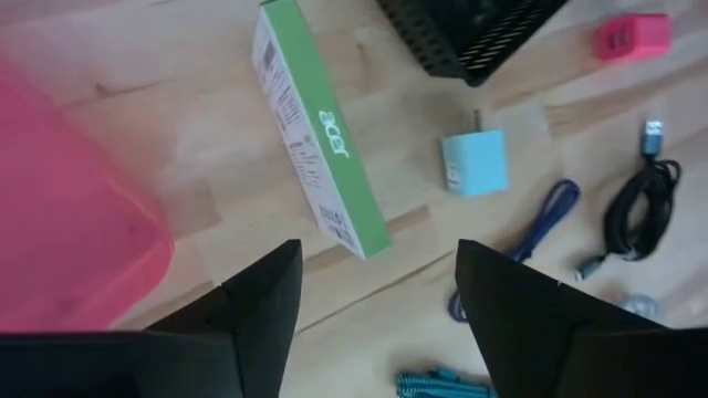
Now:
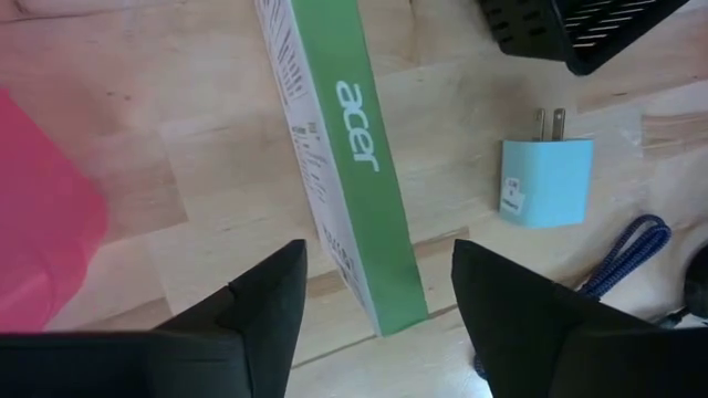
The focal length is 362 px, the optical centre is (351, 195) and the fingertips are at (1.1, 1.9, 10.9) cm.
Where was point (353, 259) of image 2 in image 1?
[347, 226]
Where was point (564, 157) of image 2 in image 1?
[483, 143]
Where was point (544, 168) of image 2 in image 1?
[471, 153]
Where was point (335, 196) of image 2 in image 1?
[327, 177]
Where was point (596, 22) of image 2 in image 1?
[486, 49]
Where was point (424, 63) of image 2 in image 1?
[375, 90]
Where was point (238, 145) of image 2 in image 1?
[252, 163]
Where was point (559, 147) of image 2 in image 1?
[478, 137]
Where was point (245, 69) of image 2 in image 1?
[250, 111]
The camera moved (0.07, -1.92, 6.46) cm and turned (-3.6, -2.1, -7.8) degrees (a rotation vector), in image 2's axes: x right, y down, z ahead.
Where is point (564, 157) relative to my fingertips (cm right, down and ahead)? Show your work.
Same point in image 1: (483, 143)
Lens distortion: small
Without the rotation = (483, 143) rotated by (3.6, 2.1, 7.8) degrees = (507, 139)
Disparity in x = 507 - 564 = -57 px
Pixels from centre = 507 - 351 = 156 px
Depth = (focal length * move right - pixels from centre * move ahead) / disparity = (362 * 0.07 - 156 * 6.46) / (-57) = (25.34 - 1007.76) / (-57) = -982.42 / (-57) = 17.2 cm
Right of the camera = (x - centre x) * depth / focal length = (564 - 351) * 17.2 / 362 = 10.1 cm
Down from the camera = (y - centre y) * depth / focal length = (157 - 195) * 17.2 / 362 = -1.8 cm
From the fingertips = (right, down, depth) - fingertips = (10.1, -1.8, 17.2) - (1.1, 1.9, 10.9) = (9.0, -3.7, 6.3) cm
Would the fingertips close on that exact spot? no
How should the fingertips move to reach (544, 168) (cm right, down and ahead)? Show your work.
Same point in image 1: (471, 153)
Lens distortion: small
Without the rotation = (471, 153) rotated by (3.6, 2.1, 7.8) degrees = (493, 147)
Disparity in x = 493 - 544 = -51 px
Pixels from centre = 493 - 351 = 142 px
Depth = (focal length * move right - pixels from centre * move ahead) / disparity = (362 * 0.07 - 142 * 6.46) / (-51) = (25.34 - 917.32) / (-51) = -891.98 / (-51) = 17.5 cm
Right of the camera = (x - centre x) * depth / focal length = (544 - 351) * 17.5 / 362 = 9.3 cm
Down from the camera = (y - centre y) * depth / focal length = (168 - 195) * 17.5 / 362 = -1.3 cm
From the fingertips = (right, down, depth) - fingertips = (9.3, -1.3, 17.5) - (1.1, 1.9, 10.9) = (8.2, -3.2, 6.6) cm
Would the fingertips close on that exact spot? no
